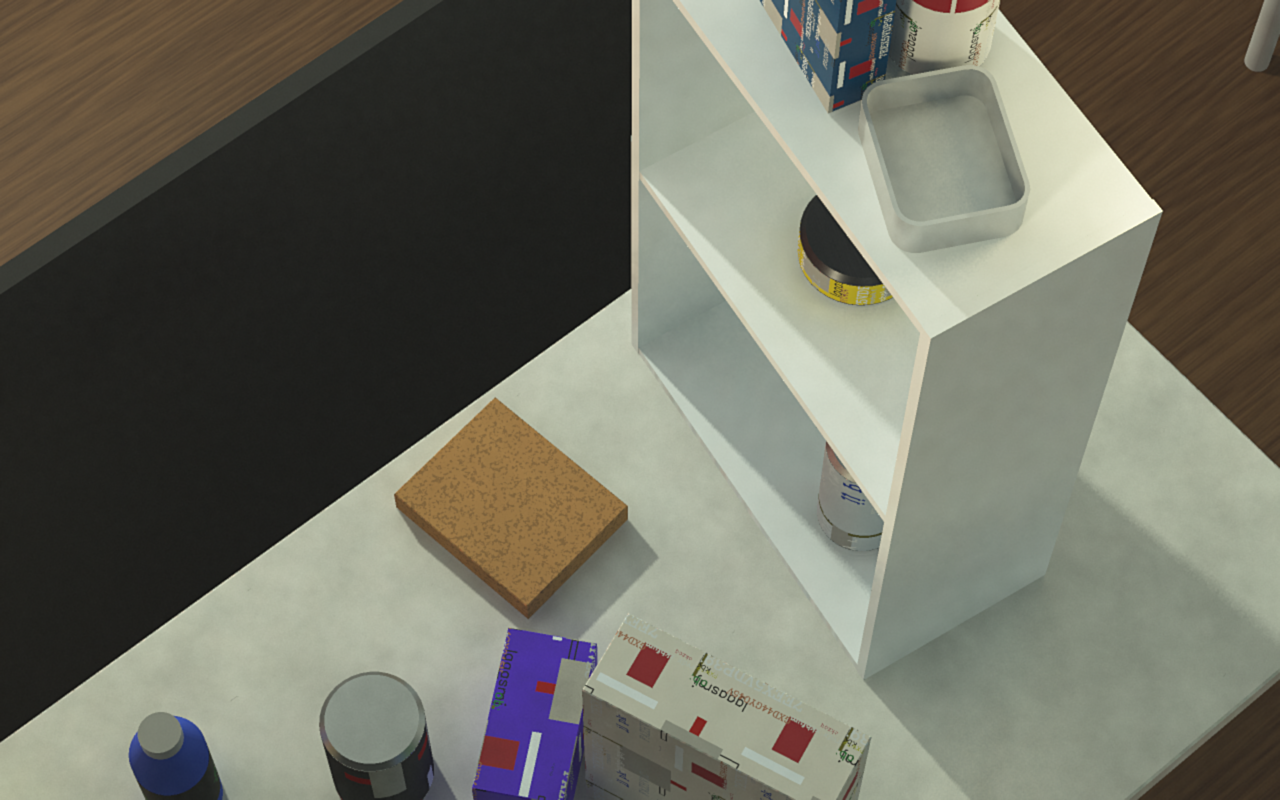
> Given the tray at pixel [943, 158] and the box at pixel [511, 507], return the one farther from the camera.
The box.
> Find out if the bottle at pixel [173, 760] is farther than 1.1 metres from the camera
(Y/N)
Y.
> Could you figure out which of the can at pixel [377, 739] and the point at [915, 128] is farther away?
The can at pixel [377, 739].
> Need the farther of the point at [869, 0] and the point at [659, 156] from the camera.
The point at [659, 156].
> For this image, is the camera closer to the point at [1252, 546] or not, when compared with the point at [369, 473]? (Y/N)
Y.
